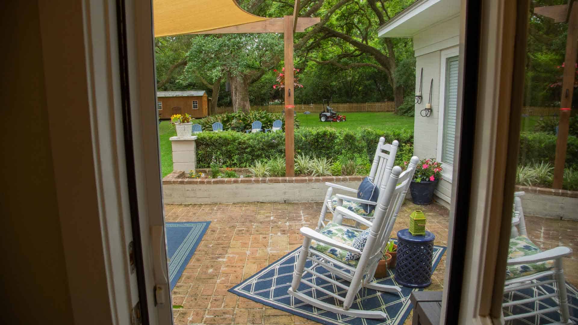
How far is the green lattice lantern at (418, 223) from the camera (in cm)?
312.5
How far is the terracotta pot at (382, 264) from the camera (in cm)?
342.4
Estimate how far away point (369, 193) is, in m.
3.760
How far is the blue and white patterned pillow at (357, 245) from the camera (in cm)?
278.1
